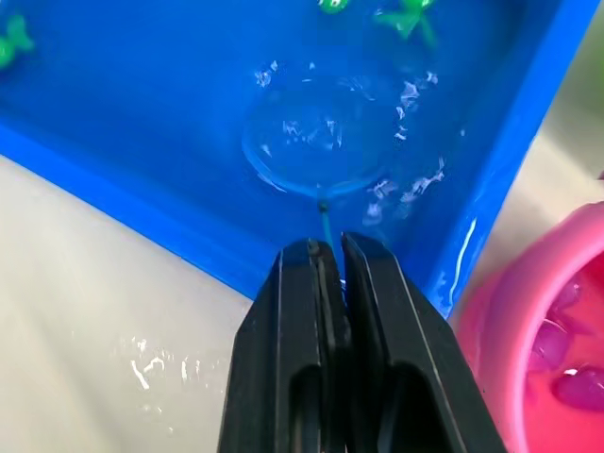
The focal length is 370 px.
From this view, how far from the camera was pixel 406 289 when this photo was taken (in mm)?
68

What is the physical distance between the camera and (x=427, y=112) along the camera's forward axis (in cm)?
16.4

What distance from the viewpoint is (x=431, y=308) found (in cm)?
6.5

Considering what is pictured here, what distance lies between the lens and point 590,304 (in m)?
0.15

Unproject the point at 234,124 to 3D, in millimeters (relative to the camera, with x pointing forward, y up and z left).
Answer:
(173, 47, 32)

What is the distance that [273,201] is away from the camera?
0.533 ft

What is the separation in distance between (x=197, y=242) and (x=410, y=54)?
129 mm

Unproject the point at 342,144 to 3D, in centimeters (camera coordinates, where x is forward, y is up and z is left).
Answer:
(16.5, 3.5, -1.8)

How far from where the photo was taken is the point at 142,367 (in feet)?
0.61

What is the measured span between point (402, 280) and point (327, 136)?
0.11 meters

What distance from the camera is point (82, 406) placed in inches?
7.39

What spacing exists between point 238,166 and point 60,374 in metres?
0.15

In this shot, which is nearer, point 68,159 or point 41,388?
point 68,159

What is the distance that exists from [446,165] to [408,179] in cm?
1.7

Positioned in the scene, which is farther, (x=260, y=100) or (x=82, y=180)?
(x=260, y=100)

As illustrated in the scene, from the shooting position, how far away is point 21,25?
0.19 meters
